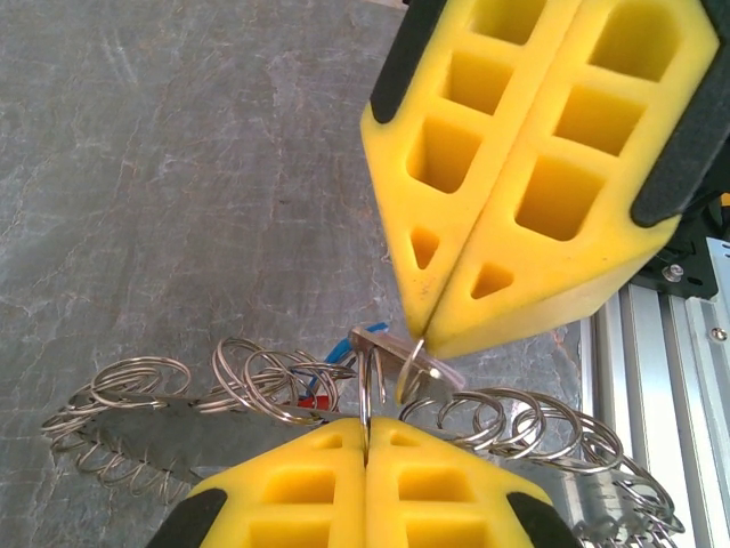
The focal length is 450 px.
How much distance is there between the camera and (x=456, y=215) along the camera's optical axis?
0.229ft

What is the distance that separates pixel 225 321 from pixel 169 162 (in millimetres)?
157

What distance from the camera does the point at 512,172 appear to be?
0.222 ft

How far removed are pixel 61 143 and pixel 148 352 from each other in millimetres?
213

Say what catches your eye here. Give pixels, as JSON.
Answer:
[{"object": "keyring", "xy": [275, 383]}, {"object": "flat metal key", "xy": [394, 346]}]

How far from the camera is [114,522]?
0.709 feet

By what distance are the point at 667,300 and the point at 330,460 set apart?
349 millimetres

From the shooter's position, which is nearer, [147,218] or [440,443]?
[440,443]

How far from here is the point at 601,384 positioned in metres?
0.29

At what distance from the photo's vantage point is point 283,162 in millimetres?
373

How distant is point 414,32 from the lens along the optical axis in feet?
0.24

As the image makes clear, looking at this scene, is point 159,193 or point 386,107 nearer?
point 386,107

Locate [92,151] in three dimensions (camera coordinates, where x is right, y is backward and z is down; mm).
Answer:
(-215, -358, -100)

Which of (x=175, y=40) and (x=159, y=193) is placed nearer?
(x=159, y=193)

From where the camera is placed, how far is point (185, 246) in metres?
0.31

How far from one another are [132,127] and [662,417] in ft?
1.48

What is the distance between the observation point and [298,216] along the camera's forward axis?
0.34 metres

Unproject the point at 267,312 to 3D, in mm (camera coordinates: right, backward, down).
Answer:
(-60, -291, 24)
